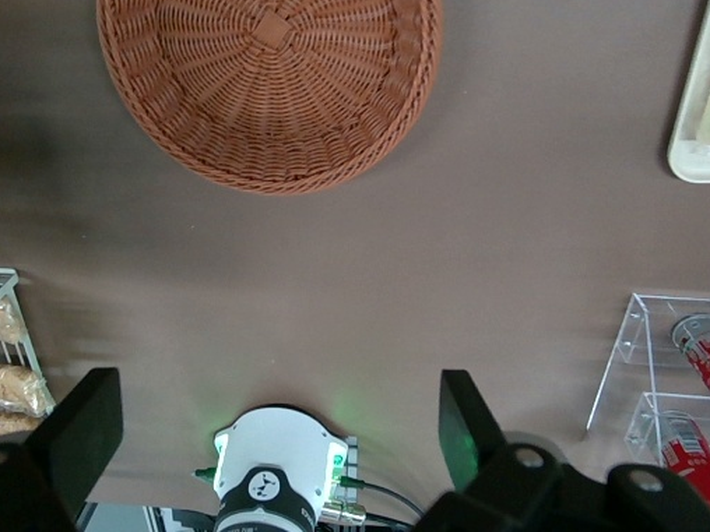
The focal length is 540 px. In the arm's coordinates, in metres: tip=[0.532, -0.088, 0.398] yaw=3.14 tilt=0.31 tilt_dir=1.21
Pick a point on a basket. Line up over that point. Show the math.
Basket: at (270, 11)
Where the gripper would land: (354, 80)
Offset right in the picture ≈ -0.075 m
Offset up in the picture ≈ 0.062 m
Picture right, in the arm's axes = (cos(yaw), sin(yaw)) = (cos(3.14), sin(3.14)) = (-1.000, 0.002)
Picture up, in the arm's axes = (-sin(yaw), cos(yaw)) = (-0.002, -1.000)
Move = offset right · picture right + offset up · picture up = -0.075 · (-1.000, 0.002) + 0.062 · (-0.002, -1.000) = (0.075, -0.062) m
New position = tip + move = (0.532, -0.088) + (0.075, -0.062) = (0.607, -0.150) m
Distance to move = √(0.075² + (-0.062)²) = 0.097 m
Lined up to begin with (within 0.02 m)? 0.097 ≥ 0.02, so no
